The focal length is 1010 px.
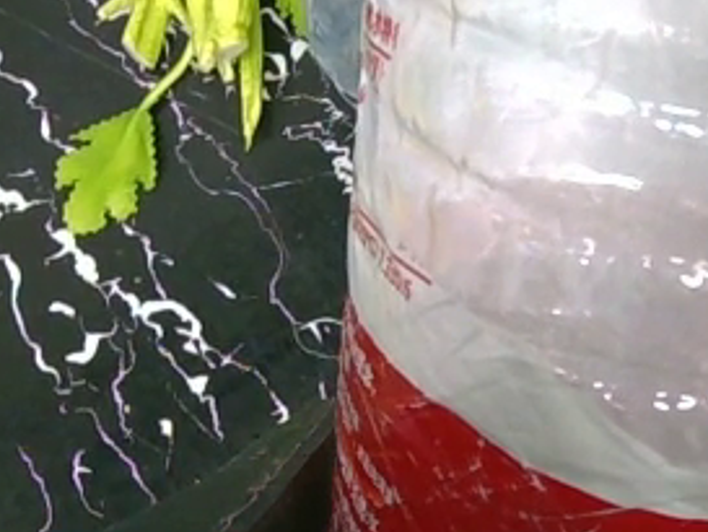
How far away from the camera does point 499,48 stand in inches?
2.78

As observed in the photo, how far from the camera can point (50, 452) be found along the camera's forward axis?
17.12 inches

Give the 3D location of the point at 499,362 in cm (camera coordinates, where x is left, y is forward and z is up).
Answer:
(-1.1, 7.7, -0.7)

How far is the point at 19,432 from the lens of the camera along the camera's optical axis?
0.440 m

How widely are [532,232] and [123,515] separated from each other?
0.378 meters

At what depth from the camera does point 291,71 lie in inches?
17.61

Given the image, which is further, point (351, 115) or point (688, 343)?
point (351, 115)

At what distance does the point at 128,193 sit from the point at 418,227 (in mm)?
385

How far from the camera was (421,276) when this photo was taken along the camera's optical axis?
79mm

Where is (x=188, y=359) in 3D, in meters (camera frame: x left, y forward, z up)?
(0.065, 0.430, -0.038)

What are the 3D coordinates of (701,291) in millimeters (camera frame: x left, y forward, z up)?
(-25, 70, -2)

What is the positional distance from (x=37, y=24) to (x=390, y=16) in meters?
0.436

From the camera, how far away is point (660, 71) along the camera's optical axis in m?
0.067

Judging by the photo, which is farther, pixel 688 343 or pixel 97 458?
pixel 97 458

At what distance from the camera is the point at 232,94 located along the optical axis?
45.1cm

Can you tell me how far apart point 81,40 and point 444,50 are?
42.7 centimetres

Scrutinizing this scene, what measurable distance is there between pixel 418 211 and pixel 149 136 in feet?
1.269

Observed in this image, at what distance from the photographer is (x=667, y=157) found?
6.8 cm

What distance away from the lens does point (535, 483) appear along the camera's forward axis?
0.258 ft

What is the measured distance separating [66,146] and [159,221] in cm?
5.6
